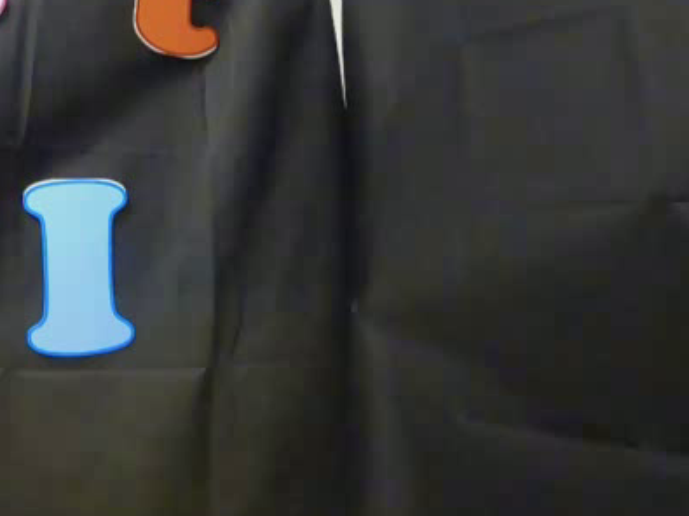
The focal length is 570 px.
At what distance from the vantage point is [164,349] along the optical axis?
0.82 m

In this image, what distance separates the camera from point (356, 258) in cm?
101.4

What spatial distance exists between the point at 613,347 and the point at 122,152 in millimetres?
758

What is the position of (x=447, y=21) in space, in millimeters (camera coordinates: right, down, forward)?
(203, -447, 898)

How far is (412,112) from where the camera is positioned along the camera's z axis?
0.95 meters

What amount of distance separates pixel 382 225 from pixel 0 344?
2.103 feet

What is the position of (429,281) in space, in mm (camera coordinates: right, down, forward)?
(135, 37, 902)

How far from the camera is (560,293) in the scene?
2.444 feet

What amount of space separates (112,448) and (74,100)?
24.14 inches

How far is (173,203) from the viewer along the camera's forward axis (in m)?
0.86

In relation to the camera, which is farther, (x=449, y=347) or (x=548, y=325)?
(x=449, y=347)

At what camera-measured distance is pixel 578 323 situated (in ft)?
2.36

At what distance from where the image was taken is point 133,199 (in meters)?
0.83

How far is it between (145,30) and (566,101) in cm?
66.3

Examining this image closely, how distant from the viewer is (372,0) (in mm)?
1013

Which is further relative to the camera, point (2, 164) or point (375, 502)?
point (375, 502)

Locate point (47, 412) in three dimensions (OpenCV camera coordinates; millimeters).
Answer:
(-416, 246, 713)

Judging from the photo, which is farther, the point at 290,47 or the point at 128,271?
the point at 290,47

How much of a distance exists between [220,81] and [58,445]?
0.72m

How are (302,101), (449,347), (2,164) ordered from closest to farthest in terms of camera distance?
1. (2,164)
2. (449,347)
3. (302,101)

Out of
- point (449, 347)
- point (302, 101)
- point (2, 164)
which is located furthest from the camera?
point (302, 101)

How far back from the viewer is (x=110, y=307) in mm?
787

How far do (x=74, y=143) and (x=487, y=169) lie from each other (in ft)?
2.01
